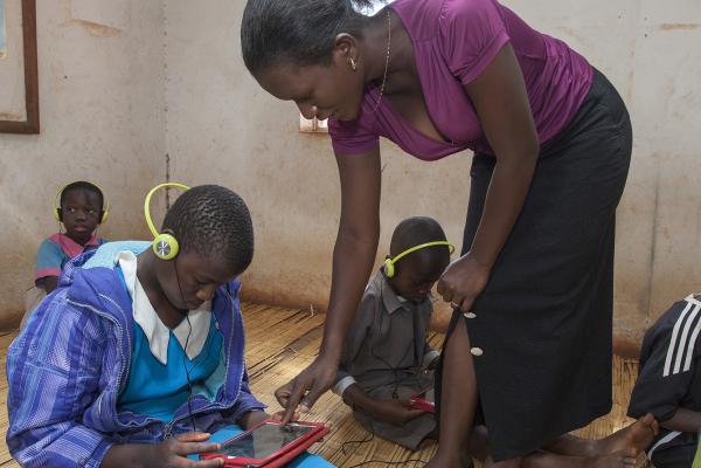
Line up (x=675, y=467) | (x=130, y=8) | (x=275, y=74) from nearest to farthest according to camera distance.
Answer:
(x=275, y=74) → (x=675, y=467) → (x=130, y=8)

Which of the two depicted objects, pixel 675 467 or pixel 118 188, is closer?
pixel 675 467

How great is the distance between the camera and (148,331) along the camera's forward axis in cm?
118

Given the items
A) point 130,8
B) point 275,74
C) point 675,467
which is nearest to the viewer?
point 275,74

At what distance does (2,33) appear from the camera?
283 centimetres

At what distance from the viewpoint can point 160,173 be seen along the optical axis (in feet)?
12.4

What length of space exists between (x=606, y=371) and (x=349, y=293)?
688 mm

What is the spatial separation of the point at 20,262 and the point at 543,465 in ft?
8.77

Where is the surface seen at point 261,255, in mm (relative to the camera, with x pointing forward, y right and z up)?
(3660, -551, -133)

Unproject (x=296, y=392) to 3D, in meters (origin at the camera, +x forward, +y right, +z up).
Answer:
(1.33, -0.12, -0.35)

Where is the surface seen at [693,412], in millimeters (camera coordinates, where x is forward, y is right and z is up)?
(1615, 933, -485)

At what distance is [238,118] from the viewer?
3609 millimetres

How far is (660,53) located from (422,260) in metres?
1.64

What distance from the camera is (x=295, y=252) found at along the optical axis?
356 cm

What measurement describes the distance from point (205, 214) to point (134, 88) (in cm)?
275

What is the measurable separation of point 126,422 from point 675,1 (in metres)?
2.80

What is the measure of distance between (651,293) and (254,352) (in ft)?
6.26

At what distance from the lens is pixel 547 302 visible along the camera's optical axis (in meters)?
1.31

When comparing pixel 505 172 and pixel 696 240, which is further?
pixel 696 240

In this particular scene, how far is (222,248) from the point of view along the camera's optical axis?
1.13 m

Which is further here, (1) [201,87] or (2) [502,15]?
(1) [201,87]

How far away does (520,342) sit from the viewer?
1.32 meters

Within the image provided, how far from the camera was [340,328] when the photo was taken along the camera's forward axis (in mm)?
1440
